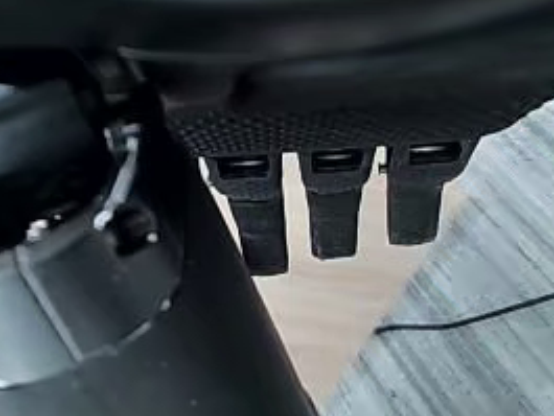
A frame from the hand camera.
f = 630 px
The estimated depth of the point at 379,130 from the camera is 77mm.
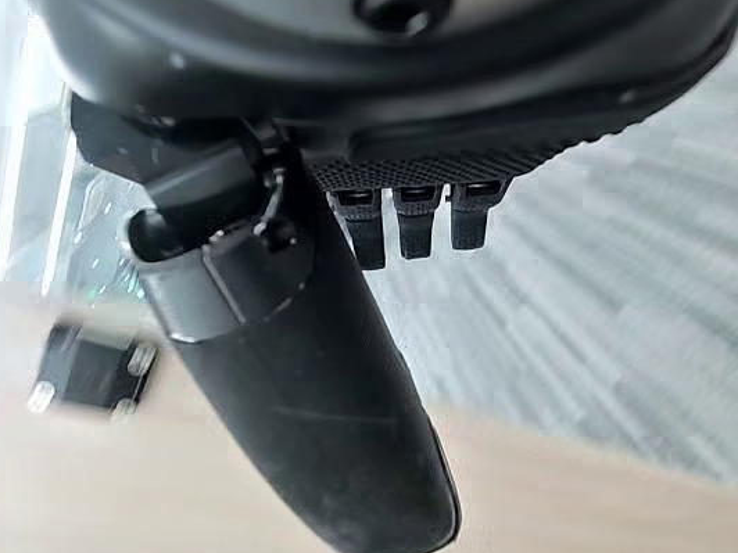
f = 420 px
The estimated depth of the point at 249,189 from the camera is 53mm.
